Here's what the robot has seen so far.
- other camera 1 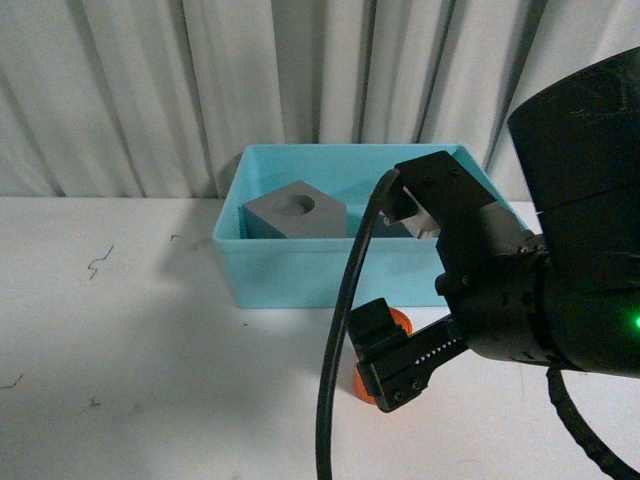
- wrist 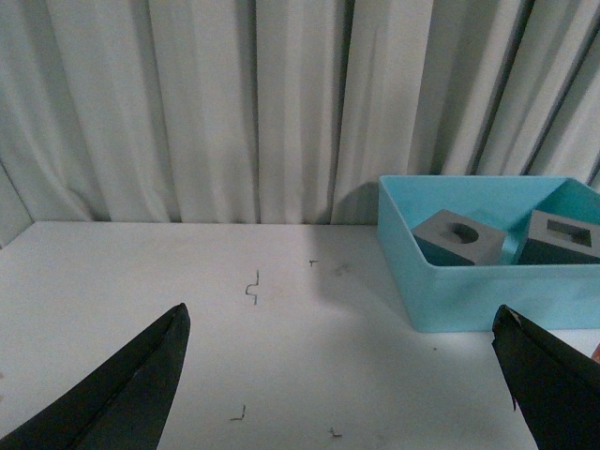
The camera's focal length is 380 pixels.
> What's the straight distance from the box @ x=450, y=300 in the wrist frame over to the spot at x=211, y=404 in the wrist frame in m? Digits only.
0.269
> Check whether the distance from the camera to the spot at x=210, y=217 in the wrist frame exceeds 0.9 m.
No.
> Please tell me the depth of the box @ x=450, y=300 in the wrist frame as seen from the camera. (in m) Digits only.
0.405
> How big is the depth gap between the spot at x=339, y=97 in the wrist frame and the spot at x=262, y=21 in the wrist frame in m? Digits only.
0.071
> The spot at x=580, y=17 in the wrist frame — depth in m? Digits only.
0.457
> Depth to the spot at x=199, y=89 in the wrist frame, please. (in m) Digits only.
0.502
